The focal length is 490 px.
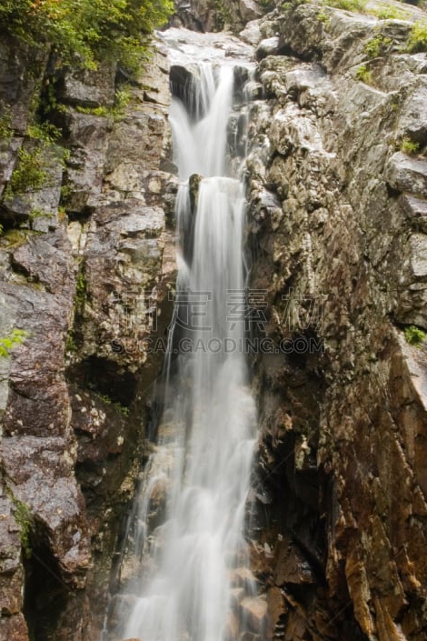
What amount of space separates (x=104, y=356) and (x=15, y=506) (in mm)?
3000

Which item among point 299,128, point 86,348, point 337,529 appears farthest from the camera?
point 299,128

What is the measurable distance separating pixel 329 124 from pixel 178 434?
7.34m

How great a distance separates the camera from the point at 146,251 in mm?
9213

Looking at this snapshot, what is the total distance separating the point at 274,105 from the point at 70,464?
10467mm

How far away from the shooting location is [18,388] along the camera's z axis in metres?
6.67

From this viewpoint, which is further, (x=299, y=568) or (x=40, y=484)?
(x=299, y=568)

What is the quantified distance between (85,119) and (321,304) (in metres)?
6.04

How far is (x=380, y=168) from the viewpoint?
7.56 metres

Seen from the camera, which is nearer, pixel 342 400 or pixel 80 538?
pixel 80 538

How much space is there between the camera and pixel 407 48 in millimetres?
9096

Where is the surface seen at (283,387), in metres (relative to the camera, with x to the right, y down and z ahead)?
(1.38, 1.34, 9.64)

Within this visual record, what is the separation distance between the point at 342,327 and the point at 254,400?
374 cm

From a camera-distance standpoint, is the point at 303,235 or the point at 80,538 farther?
the point at 303,235

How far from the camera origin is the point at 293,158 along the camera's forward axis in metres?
10.4

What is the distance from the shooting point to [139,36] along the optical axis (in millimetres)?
12105

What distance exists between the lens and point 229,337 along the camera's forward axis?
11792 mm

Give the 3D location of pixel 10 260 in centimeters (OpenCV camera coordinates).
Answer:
(-313, -92, 751)

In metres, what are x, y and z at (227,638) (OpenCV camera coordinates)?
(0.24, 5.33, 8.10)

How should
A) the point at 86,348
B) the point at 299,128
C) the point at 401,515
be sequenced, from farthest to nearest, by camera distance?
the point at 299,128, the point at 86,348, the point at 401,515

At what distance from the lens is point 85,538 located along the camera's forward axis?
21.0 ft

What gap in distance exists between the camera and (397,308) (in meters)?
6.42

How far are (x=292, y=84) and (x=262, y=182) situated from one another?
2.87 meters
